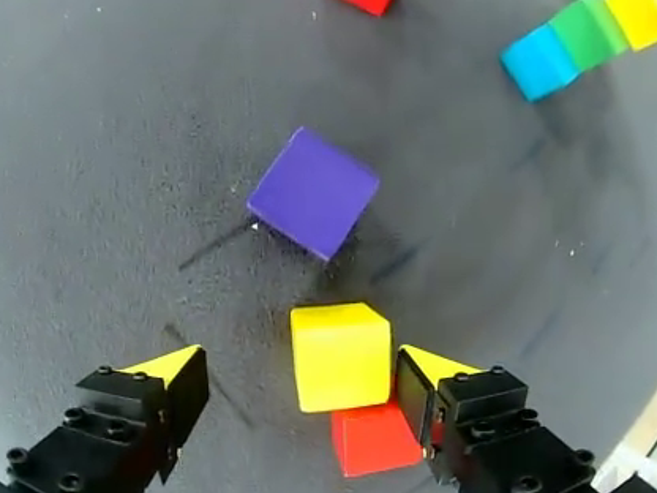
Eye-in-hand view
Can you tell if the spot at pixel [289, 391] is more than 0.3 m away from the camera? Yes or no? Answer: no
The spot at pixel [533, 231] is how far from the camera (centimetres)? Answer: 13.9 cm
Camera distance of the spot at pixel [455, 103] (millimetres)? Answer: 131 mm
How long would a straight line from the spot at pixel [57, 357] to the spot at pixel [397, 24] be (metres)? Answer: 0.220 m
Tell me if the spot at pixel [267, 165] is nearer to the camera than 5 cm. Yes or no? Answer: no
